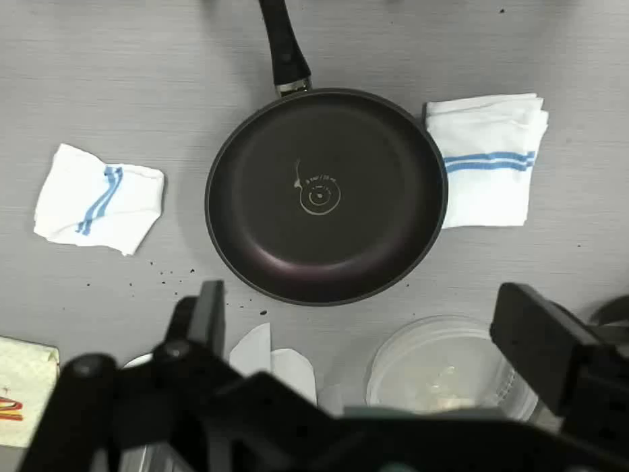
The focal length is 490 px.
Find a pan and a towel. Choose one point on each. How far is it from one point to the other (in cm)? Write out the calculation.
Pan: pixel (325, 194), depth ≈ 68.4 cm
Towel: pixel (100, 197), depth ≈ 70.6 cm
Gap across the image ≈ 31.9 cm
Depth gap = 70.6 − 68.4 = 2.2 cm
Total distance = √(gap across the image² + depth gap²) = √(31.9² + 2.2²) = 32.0 cm
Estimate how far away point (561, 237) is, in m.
0.708
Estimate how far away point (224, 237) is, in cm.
67.7
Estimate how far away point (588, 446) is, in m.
0.080
